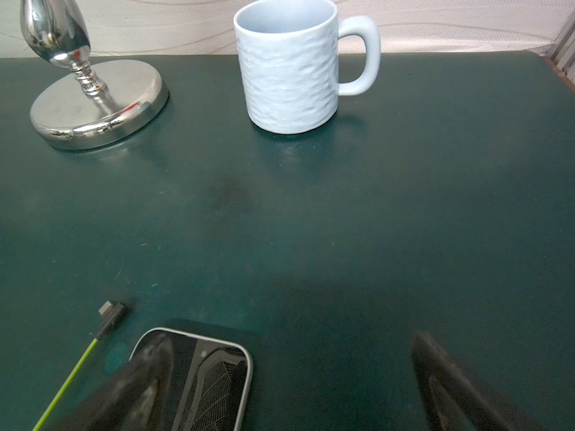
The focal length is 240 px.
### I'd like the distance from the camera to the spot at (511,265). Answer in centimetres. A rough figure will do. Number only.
17

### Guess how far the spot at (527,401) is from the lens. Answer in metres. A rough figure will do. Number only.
0.13

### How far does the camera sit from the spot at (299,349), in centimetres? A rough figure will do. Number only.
15

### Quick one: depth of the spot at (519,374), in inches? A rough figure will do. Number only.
5

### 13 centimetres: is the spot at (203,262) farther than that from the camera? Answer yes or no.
Yes

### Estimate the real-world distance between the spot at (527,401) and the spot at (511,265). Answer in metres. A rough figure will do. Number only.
0.08

